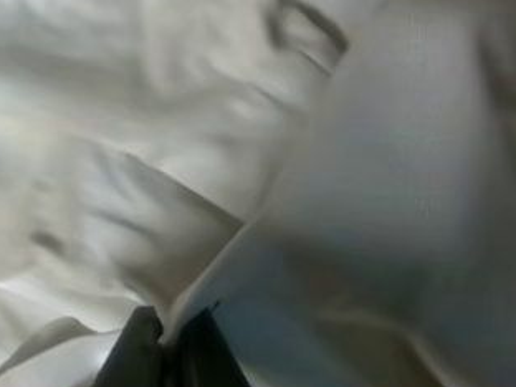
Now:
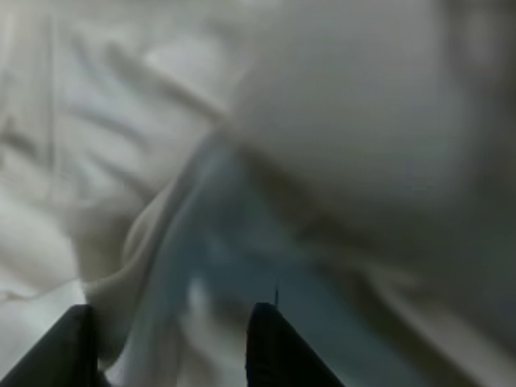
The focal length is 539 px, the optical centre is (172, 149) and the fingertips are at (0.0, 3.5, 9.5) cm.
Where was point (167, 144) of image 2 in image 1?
[177, 240]
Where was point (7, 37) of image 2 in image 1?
[38, 150]
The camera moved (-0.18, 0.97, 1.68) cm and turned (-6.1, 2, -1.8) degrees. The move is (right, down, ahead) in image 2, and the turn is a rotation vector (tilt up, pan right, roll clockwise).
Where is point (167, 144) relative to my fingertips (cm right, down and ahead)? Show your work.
Match in image 1: (177, 240)
Lens distortion: small
With the camera's turn undone = (177, 240) rotated by (6.1, -2, 1.8) degrees = (156, 182)
Disparity in y = 182 - 144 = 38 px
Pixels from centre = 182 - 149 = 33 px
Depth = (focal length * move down - pixels from centre * move ahead) / disparity = (539 * 0.97 - 33 * 1.68) / 38 = (522.83 - 55.44) / 38 = 467.39 / 38 = 12.3 cm
Right of the camera = (x - centre x) * depth / focal length = (167 - 172) * 12.3 / 539 = -0.1 cm
Down from the camera = (y - centre y) * depth / focal length = (144 - 149) * 12.3 / 539 = -0.1 cm
From the fingertips = (right, down, depth) - fingertips = (-0.1, -0.1, 12.3) - (0.0, 3.5, 9.5) = (-0.1, -3.6, 2.8) cm
If I closed now, would that point be between the fingertips? no
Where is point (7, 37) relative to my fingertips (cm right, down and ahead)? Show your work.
Match in image 1: (38, 150)
Lens distortion: small
With the camera's turn undone = (38, 150) rotated by (6.1, -2, 1.8) degrees = (18, 88)
Disparity in y = 88 - 37 = 51 px
Pixels from centre = 88 - 149 = -61 px
Depth = (focal length * move down - pixels from centre * move ahead) / disparity = (539 * 0.97 - (-61) * 1.68) / 51 = (522.83 - (-102.48)) / 51 = 625.31 / 51 = 12.3 cm
Right of the camera = (x - centre x) * depth / focal length = (7 - 172) * 12.3 / 539 = -3.8 cm
Down from the camera = (y - centre y) * depth / focal length = (37 - 149) * 12.3 / 539 = -2.6 cm
From the fingertips = (right, down, depth) - fingertips = (-3.8, -2.6, 12.3) - (0.0, 3.5, 9.5) = (-3.8, -6.1, 2.8) cm
If I closed now, would that point be between the fingertips? no
